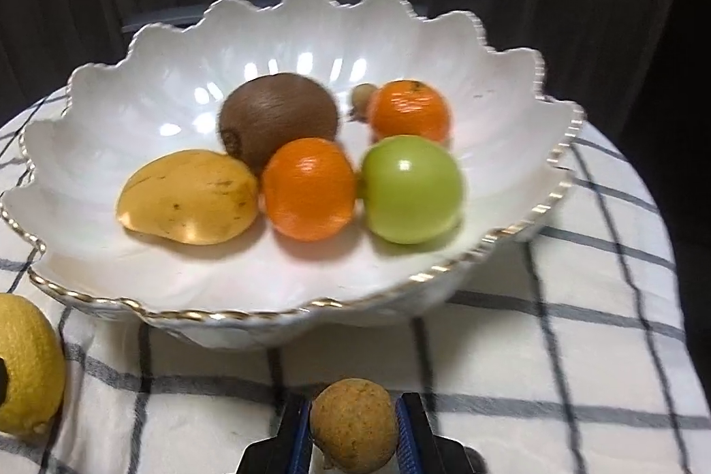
Operator: If the image is turned a quarter turn clockwise, does the kiwi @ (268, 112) end up lower or higher than the green fruit @ (412, 182)?
Robot: higher
Operator: To move the view from the green fruit @ (412, 182) over to the kiwi, should the frame pan left or right?
Robot: left
Operator: Would the kiwi need a longer hook than the small tan round fruit @ (351, 419) to pull it in to the camera?
Robot: yes
